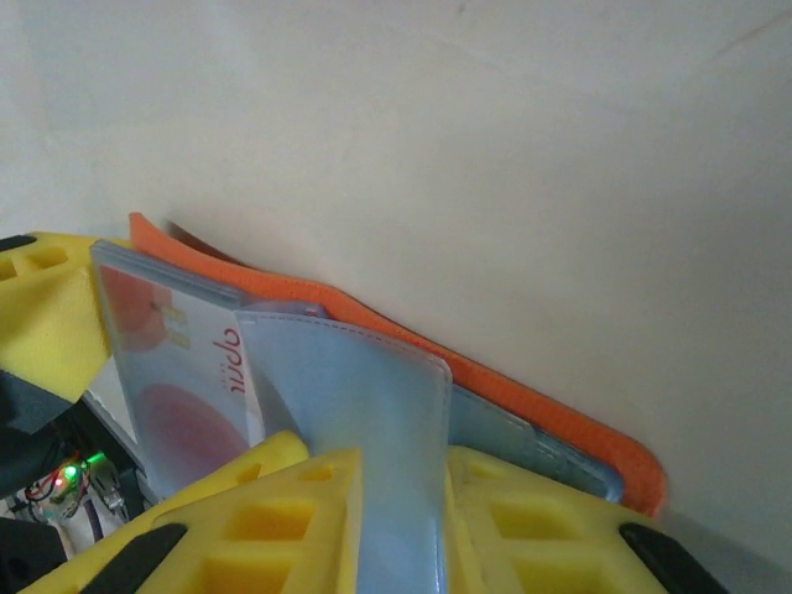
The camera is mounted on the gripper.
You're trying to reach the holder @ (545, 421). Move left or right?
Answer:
right
